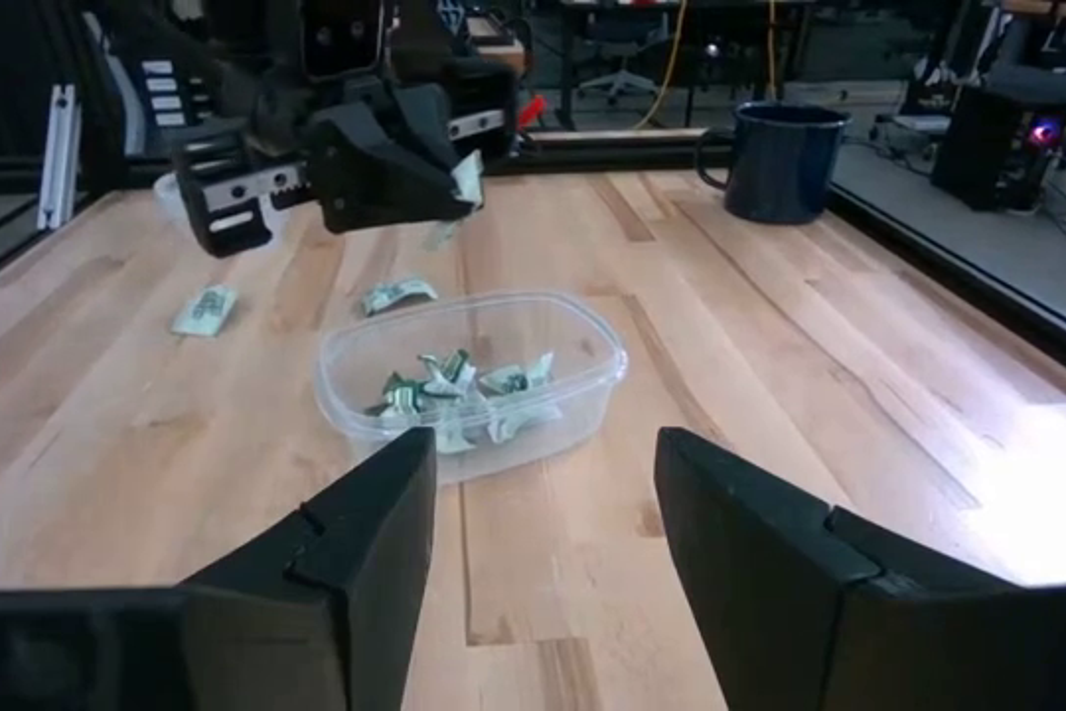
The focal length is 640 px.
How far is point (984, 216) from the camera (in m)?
2.630
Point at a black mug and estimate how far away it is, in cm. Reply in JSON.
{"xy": [786, 141], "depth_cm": 54.4}
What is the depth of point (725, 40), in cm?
344.2
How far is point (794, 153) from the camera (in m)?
0.547
